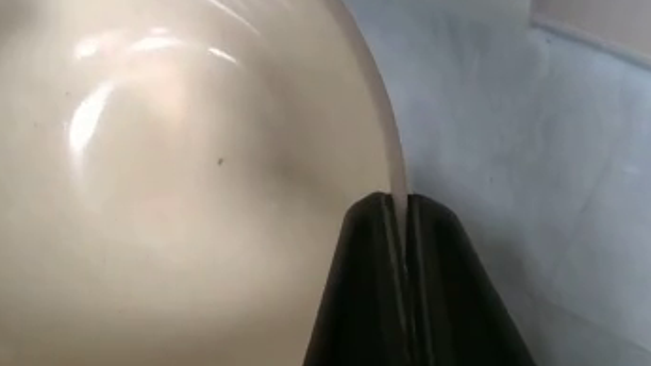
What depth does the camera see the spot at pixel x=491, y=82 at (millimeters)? 685 mm.
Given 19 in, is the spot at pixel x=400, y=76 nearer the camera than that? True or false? False.
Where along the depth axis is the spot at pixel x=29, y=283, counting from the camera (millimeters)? It's about 181 mm away.
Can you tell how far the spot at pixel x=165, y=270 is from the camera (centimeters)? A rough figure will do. It's 19 cm away.
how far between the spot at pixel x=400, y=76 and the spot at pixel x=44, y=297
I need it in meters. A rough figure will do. About 0.58 m apart.
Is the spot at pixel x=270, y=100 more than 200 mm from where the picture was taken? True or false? False.
